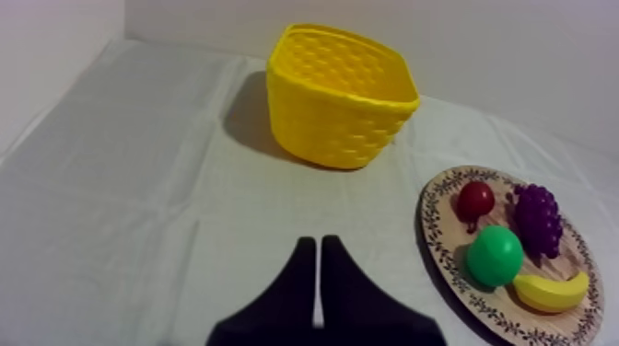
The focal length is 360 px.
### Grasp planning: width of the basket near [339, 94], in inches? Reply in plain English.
For the basket near [339, 94], the width is 6.7 inches.

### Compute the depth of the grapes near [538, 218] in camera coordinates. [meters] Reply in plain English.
The grapes near [538, 218] sits 0.407 meters from the camera.

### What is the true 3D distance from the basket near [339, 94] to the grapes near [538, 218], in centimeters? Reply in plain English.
Between the basket near [339, 94] and the grapes near [538, 218], the distance is 31.5 centimeters.

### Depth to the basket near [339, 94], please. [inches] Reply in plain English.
The basket near [339, 94] is at a depth of 14.6 inches.

